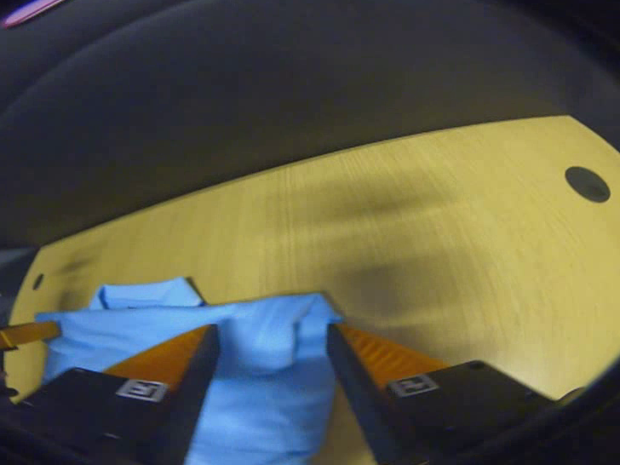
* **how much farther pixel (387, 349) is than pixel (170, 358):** 2.1 centimetres
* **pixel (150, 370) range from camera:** 7.7 centimetres
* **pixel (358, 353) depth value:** 11.1 centimetres
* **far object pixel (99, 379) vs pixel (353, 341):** pixel (353, 341)
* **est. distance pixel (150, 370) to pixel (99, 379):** 2.7 centimetres
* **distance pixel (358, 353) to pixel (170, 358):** 9.0 centimetres
